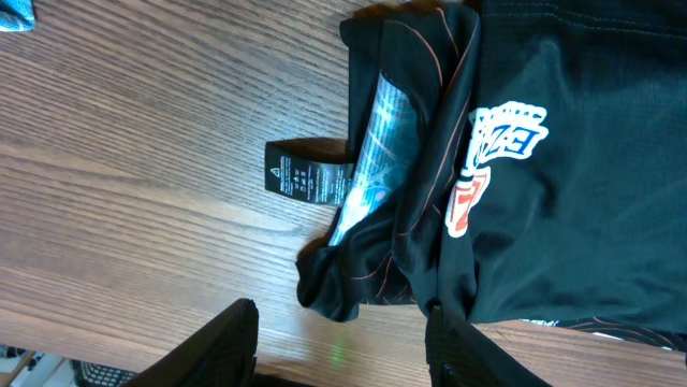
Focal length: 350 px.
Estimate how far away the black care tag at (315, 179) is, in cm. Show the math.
True size ≈ 4.4 cm
Opposite edges: (265, 166), (348, 189)
Apparent size = √((348 − 265)² + (189 − 166)²) = 86 px
Depth = focal length × true size / apparent size = 350 × 4.4 / 86 = 17.9 cm
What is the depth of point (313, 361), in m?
0.311
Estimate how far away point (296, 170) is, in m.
0.174
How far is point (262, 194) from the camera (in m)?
0.194
